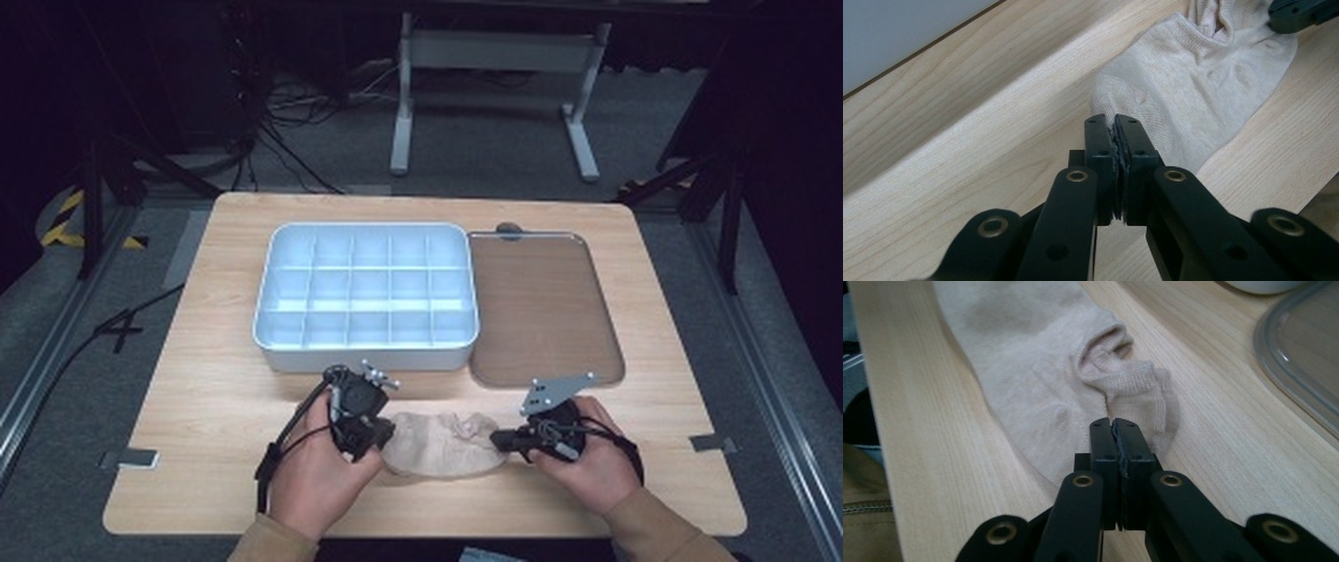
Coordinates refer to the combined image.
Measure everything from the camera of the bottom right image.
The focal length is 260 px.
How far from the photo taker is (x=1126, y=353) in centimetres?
14.6

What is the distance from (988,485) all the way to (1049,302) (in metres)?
0.115

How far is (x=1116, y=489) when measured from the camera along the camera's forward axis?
68mm

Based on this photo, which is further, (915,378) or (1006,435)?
(915,378)

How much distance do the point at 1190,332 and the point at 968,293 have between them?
146 mm

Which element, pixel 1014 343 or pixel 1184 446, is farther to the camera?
pixel 1014 343

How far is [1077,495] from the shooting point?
0.057 meters

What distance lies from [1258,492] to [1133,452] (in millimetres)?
77

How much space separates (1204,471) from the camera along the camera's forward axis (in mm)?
115

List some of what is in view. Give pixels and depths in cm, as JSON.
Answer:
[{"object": "sock", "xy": [1036, 369], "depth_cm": 14.1}]

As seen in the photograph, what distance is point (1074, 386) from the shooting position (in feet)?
0.423

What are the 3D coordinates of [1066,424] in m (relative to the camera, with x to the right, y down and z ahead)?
(-0.011, 0.001, 0.120)

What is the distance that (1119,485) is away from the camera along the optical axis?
0.227 ft

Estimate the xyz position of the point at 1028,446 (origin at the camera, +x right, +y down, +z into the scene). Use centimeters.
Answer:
(-3.1, 1.3, 12.8)

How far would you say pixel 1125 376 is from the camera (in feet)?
0.389

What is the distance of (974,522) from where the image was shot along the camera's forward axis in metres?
0.121

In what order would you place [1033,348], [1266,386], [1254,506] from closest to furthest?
[1254,506] < [1266,386] < [1033,348]
